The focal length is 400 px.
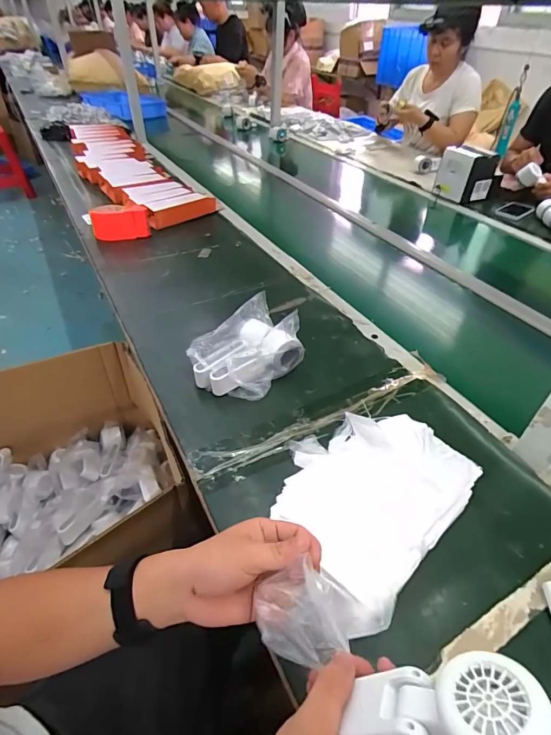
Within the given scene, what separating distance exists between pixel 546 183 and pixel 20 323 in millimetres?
2333

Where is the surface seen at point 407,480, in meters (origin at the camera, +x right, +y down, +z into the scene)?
(0.152, 0.130, 0.459)

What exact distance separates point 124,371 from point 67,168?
39.29 inches

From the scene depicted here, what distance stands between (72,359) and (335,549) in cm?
72.5

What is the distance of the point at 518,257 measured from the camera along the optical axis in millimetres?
1437

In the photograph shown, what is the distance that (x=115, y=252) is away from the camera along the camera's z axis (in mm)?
1021

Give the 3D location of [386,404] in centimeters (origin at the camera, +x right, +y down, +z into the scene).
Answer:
(17.5, 5.8, 62.9)

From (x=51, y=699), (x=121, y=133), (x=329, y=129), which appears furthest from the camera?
(x=329, y=129)

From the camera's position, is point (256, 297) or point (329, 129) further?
point (329, 129)

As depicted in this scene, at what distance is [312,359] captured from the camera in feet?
2.38

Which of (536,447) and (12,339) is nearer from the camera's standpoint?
(536,447)

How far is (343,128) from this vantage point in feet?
6.54

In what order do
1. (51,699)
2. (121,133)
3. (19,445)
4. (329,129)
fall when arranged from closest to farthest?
(51,699)
(19,445)
(121,133)
(329,129)

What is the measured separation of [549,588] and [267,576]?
1.039 feet

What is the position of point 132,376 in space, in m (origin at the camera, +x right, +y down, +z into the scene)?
(-0.340, 0.021, 0.952)

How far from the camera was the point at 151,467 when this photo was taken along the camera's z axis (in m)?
0.88

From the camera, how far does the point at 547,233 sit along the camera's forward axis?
46.51 inches

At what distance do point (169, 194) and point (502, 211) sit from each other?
40.28 inches

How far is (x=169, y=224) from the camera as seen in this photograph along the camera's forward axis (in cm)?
111.2

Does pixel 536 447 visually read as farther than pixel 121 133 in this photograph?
No

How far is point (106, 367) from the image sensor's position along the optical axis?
942mm

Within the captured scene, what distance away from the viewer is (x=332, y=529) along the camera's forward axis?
1.525 ft

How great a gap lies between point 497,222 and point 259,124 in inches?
59.05
